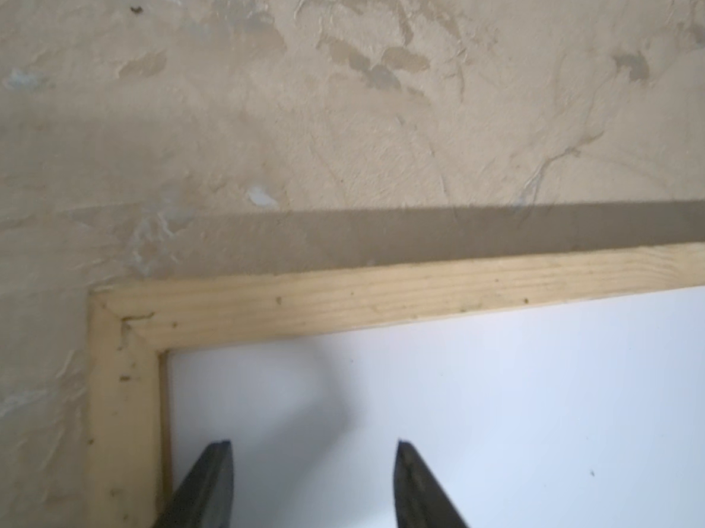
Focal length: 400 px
Is point x=402, y=409 more distant from the camera than 2in? Return a boolean.
true
What's the camera's distance to the wooden strip @ x=378, y=295?
The distance from the camera to the wooden strip @ x=378, y=295 comes out to 4.7in.
Calculate the distance from point x=32, y=52 to the wooden strip @ x=378, y=295.
From point x=32, y=52 to the wooden strip @ x=378, y=295 it is 4.7in.
If I'm looking through this camera, how far away is point x=32, y=52?
In this image, the depth of point x=32, y=52 is roughly 4.0in.
Is point x=132, y=217 nearer to the point the photo was taken from than point x=401, y=31? Return a boolean.
true
What's the distance from my viewpoint to point x=321, y=298?
Relative to the camera, point x=321, y=298 sits at a depth of 4.4in.
What is the distance between the camera and point x=660, y=223?
The distance between the lens and point x=660, y=223 is 7.4in.
Estimate the camera's range to point x=691, y=349.
Point x=691, y=349 appears at a camera distance of 7.1in.
